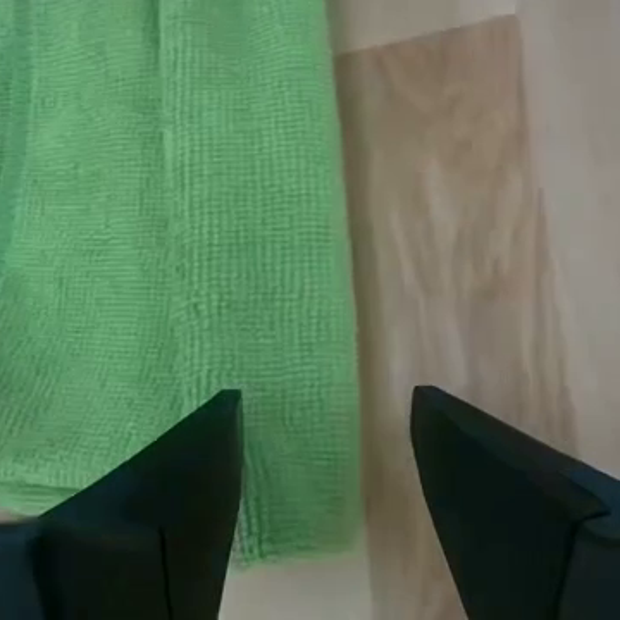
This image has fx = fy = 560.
end effector tip to the green towel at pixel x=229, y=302 distance (inches): 1.2
